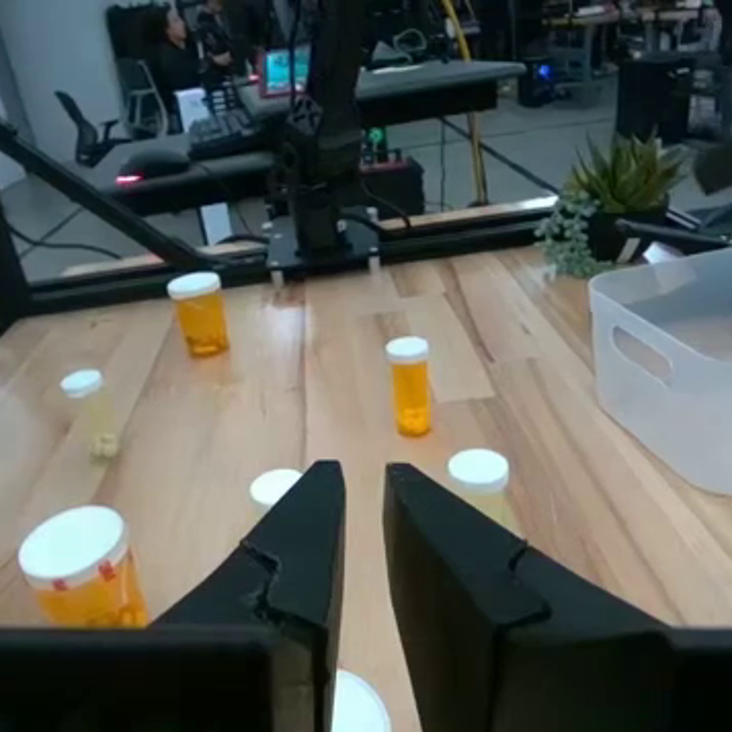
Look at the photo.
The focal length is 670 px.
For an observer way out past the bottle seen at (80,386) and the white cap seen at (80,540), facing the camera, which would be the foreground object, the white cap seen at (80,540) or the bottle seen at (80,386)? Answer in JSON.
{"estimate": "the bottle"}
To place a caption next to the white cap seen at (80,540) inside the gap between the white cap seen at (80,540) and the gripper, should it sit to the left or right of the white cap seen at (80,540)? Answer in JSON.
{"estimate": "right"}
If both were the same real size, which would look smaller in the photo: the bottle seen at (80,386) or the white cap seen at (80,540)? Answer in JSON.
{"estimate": "the bottle"}
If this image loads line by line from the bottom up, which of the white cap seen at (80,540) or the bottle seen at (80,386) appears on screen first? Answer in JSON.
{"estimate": "the white cap"}
